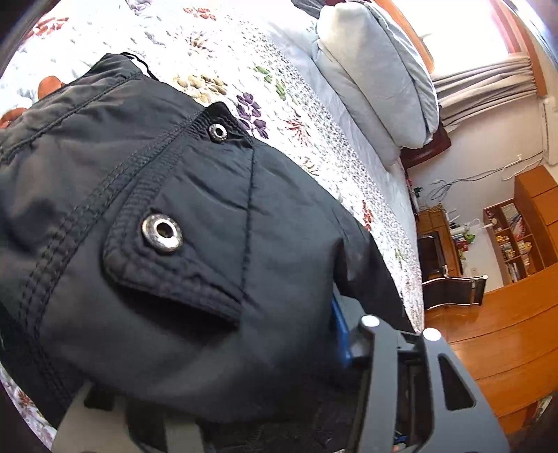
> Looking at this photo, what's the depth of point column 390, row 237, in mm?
580 millimeters.
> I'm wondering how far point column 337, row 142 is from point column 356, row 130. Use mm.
I'd say 290 millimeters.
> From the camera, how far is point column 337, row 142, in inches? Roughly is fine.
It's 20 inches away.
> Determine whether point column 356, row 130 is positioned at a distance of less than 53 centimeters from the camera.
no
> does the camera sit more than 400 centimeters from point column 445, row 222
no
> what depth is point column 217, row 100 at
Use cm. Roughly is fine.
20 centimeters from the camera.
